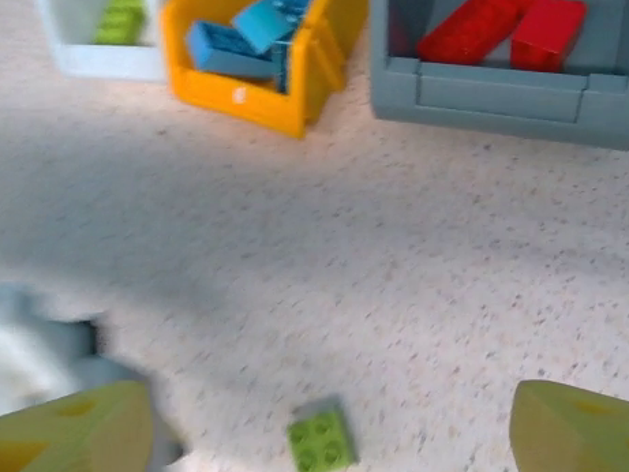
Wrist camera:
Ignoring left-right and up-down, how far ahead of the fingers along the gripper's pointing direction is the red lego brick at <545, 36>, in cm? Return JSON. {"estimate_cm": 27.5}
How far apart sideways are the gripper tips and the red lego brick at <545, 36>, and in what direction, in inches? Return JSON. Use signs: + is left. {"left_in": -5.4}
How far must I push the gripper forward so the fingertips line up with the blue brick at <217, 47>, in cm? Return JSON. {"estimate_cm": 32.7}
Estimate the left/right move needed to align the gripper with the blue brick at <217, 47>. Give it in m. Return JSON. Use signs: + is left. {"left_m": 0.078}
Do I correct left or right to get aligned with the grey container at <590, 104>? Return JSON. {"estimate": "right"}
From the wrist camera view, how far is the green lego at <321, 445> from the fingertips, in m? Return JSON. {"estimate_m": 0.234}
